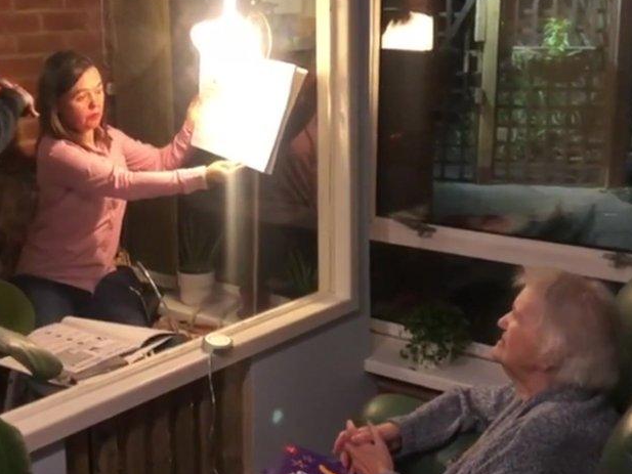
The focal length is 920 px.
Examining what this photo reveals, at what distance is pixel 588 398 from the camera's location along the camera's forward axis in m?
1.67

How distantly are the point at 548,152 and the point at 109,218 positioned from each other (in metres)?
1.17

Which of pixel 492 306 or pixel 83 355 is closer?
pixel 83 355

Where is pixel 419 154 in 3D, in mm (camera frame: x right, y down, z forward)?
(300, -242, 2716)

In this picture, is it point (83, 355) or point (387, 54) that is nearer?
point (83, 355)

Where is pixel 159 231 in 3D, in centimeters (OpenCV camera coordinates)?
(-42, -1, 246)

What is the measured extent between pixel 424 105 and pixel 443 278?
1.69ft

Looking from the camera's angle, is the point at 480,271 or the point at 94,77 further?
the point at 480,271

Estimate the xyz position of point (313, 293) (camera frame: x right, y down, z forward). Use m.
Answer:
(-0.01, 0.16, 2.69)

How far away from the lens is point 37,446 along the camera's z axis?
6.00ft

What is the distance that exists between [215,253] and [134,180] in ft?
1.13

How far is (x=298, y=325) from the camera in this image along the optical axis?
8.21ft

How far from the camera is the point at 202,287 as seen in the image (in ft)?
8.34

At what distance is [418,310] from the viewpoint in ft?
8.90

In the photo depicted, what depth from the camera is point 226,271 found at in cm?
259

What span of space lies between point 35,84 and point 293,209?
832 mm

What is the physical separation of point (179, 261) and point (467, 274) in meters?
0.84

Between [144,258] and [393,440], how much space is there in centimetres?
88

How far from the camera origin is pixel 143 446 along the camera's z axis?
215cm

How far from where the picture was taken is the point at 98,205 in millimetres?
2306

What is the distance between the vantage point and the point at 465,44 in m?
2.54
